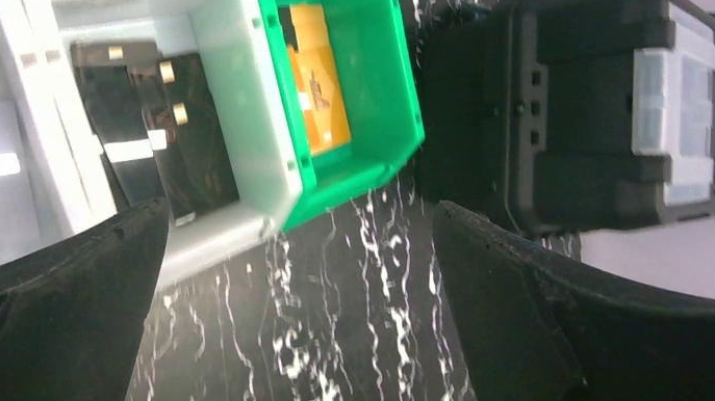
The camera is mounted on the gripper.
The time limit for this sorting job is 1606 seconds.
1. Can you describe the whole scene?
Open plastic containers with flat items inside stand on a dark, marble-look surface, with a bulky black object off to the right. Two dark gripper fingers reach in from the lower corners.
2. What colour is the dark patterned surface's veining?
The veining is white.
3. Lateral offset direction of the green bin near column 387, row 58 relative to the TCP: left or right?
It's right for the green bin near column 387, row 58.
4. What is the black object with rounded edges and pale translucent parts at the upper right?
A black plastic case or box
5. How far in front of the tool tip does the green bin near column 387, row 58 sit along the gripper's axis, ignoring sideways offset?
Roughly 198 millimetres.
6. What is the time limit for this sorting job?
1606 seconds
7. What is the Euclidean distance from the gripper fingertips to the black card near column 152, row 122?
It's 186 millimetres.
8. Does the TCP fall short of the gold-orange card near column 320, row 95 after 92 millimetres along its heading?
yep
